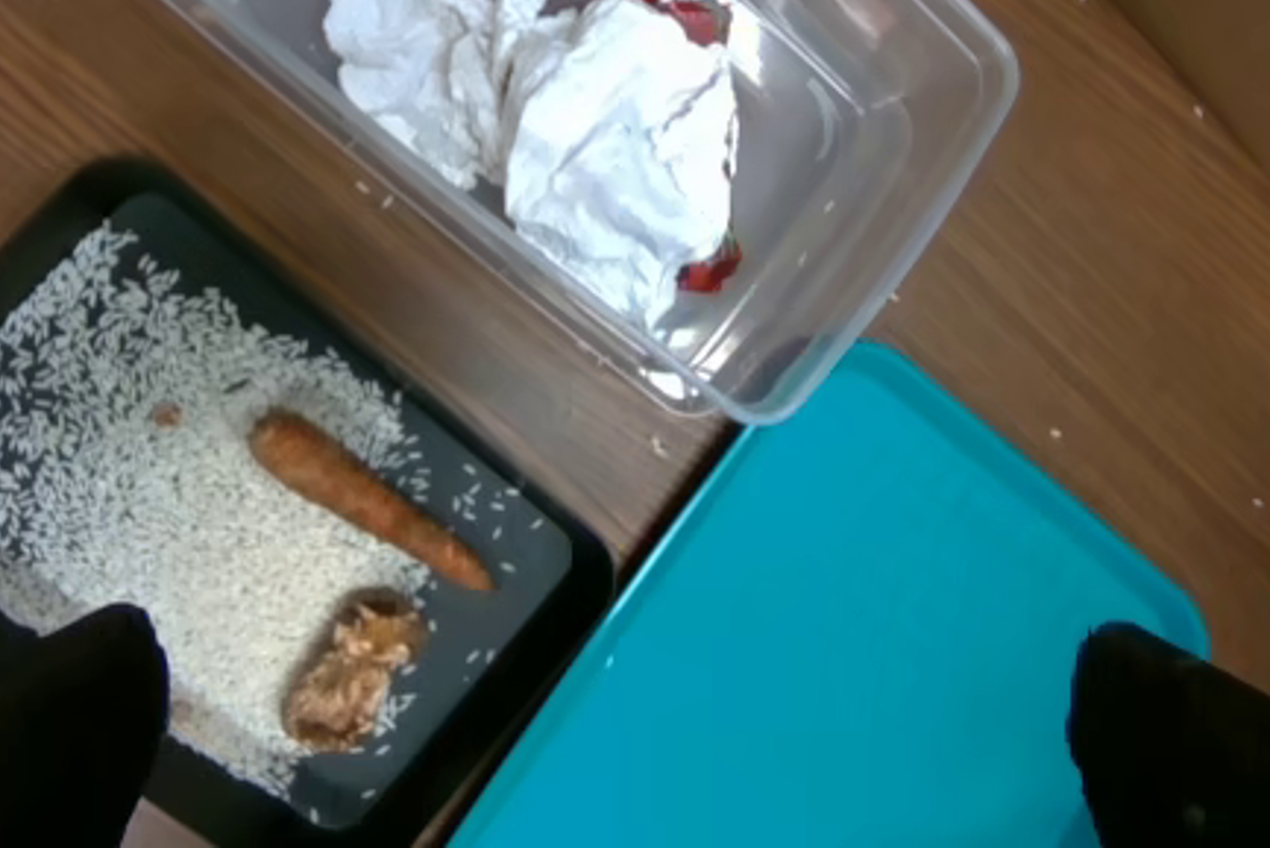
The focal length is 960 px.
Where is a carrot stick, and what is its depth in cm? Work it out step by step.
Pixel: (303, 456)
Edge pixels: (257, 422), (478, 588)
Size in the image = √((478 - 257)² + (588 - 422)²) = 276 px
Real size ≈ 11.7 cm
Distance from the camera = focal length × real size / size in the image = 960 × 11.7 / 276 = 40.7 cm
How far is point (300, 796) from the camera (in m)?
0.406
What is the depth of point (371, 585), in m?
0.411
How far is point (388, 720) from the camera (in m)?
0.413
